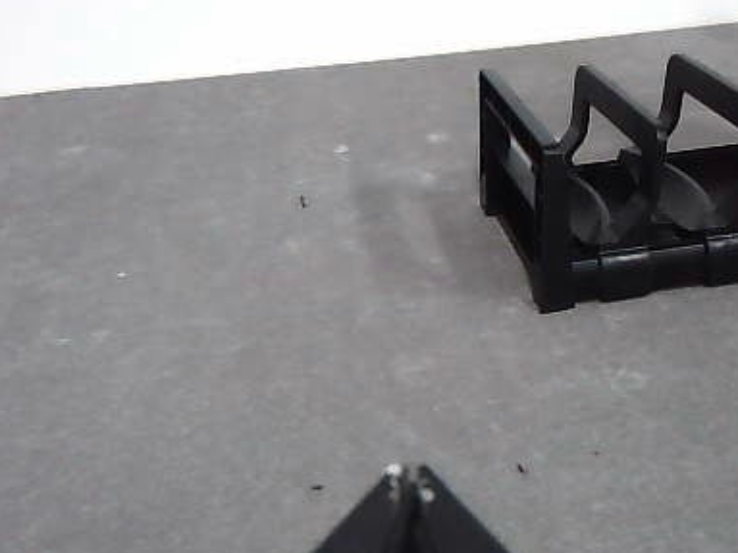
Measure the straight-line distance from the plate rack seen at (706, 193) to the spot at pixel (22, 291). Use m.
0.339m

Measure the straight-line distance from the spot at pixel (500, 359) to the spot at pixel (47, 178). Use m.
0.348m

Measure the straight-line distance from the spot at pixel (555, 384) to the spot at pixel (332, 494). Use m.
0.102m

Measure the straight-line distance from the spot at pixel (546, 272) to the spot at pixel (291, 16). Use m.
0.438m

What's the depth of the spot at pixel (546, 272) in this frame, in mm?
382mm

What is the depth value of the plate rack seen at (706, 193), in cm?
42.2cm

